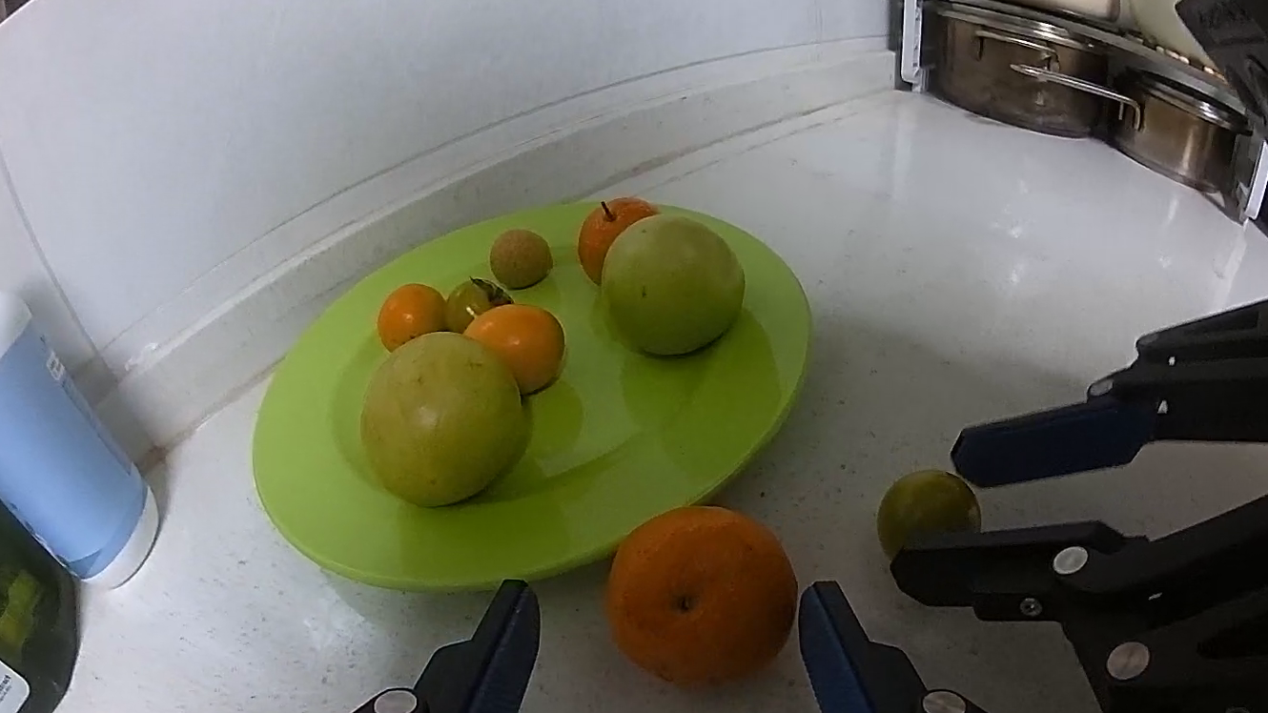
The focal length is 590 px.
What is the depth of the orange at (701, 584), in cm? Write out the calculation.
Real size ≈ 3.8 cm
Edge pixels: (701, 506), (701, 683)
Apparent size = 683 - 506 = 177 px
Depth = focal length · real size / apparent size = 590 · 3.8 / 177 = 12.7 cm
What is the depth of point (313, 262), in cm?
24.5
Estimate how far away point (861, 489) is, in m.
0.17
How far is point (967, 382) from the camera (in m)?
0.20
